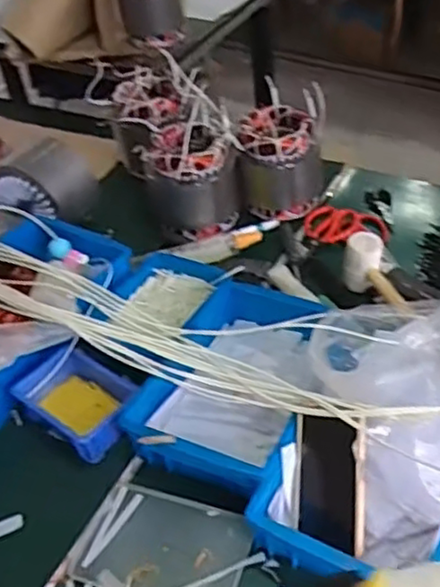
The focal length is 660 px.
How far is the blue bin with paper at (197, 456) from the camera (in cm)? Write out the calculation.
Edges: (256, 285), (191, 477)
Actual size ≈ 26.9 cm
Size in the image = √((256 - 191)² + (477 - 285)²) = 203 px
Depth = focal length · actual size / size in the image = 660 · 26.9 / 203 = 87.5 cm
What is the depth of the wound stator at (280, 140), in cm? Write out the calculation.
Edges: (266, 77), (266, 220)
Actual size ≈ 25.4 cm
Size in the image = 220 - 77 = 143 px
Depth = focal length · actual size / size in the image = 660 · 25.4 / 143 = 117.2 cm
